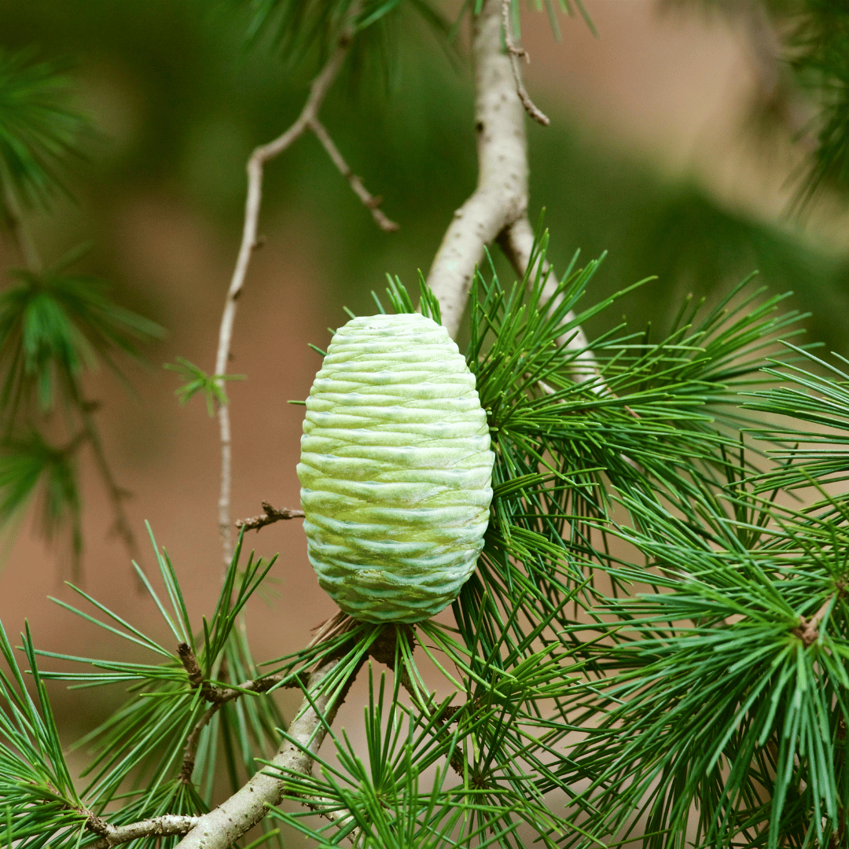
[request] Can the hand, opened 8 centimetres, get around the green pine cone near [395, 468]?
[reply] yep
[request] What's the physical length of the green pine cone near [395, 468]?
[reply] 7.5 centimetres
